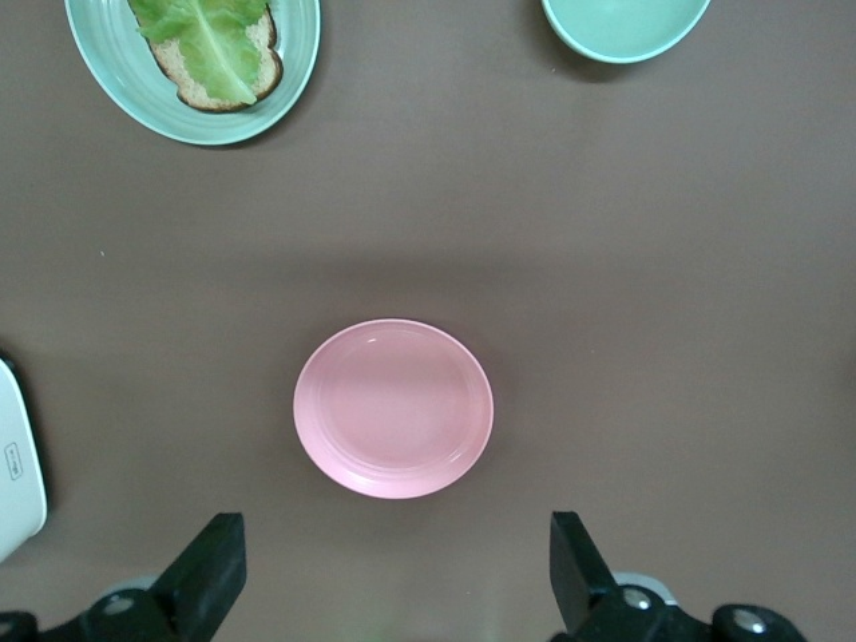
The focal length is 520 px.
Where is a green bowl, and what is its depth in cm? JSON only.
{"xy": [622, 32], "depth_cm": 41.9}
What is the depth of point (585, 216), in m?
0.48
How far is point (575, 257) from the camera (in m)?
0.49
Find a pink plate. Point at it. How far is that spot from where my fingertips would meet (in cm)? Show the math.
Where the fingertips would meet: pixel (399, 522), depth ≈ 16.4 cm
Pink plate: pixel (393, 400), depth ≈ 53.6 cm
Ahead = object depth − fingertip depth = 53.6 − 16.4 = 37.2 cm
Right of the fingertips ≈ -2.9 cm
Down from the fingertips ≈ 1.4 cm
Distance = √(ahead² + right² + down²) = √(37.2² + (-2.9)² + 1.4²) = 37.3 cm
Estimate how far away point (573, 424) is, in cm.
54.6
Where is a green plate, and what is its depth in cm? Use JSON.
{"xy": [121, 60], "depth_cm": 42.6}
